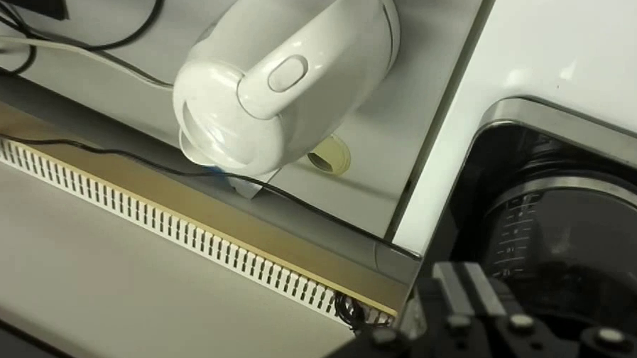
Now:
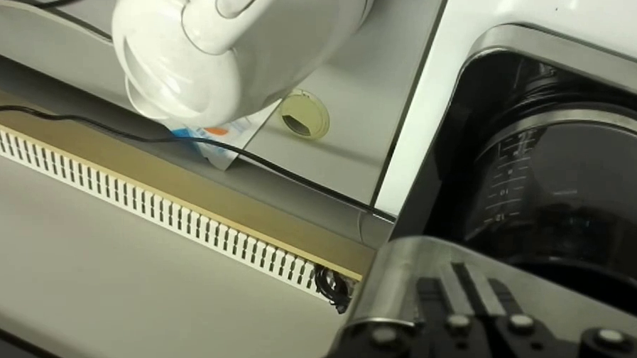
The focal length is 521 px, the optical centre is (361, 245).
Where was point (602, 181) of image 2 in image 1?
[593, 243]
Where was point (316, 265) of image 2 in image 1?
[336, 291]
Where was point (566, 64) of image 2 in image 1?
[565, 137]
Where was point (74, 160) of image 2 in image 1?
[116, 190]
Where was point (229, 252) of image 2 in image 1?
[255, 277]
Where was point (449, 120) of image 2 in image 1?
[463, 178]
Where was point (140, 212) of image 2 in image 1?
[172, 238]
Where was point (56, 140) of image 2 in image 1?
[98, 170]
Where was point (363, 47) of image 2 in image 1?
[384, 96]
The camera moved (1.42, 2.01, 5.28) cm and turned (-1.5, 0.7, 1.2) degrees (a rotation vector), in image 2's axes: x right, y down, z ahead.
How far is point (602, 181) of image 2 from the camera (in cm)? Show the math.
Match in image 1: (593, 243)
Lens distortion: small
Without the rotation = (593, 243) rotated by (1.5, -0.7, -1.2) degrees = (585, 225)
Parallax in y = 225 - 181 = 44 px
Pixels from centre = 225 - 245 = -20 px
Depth = (focal length × move down - pixels from centre × move ahead) / parallax = (521 × 2.01 - (-20) × 5.28) / 44 = (1047.21 - (-105.6)) / 44 = 1152.81 / 44 = 26.2 cm
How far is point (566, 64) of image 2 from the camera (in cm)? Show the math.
Match in image 1: (565, 137)
Lens distortion: small
Without the rotation = (565, 137) rotated by (1.5, -0.7, -1.2) degrees = (556, 119)
Parallax in y = 119 - 64 = 55 px
Pixels from centre = 119 - 245 = -126 px
Depth = (focal length × move down - pixels from centre × move ahead) / parallax = (521 × 2.01 - (-126) × 5.28) / 55 = (1047.21 - (-665.28)) / 55 = 1712.49 / 55 = 31.1 cm
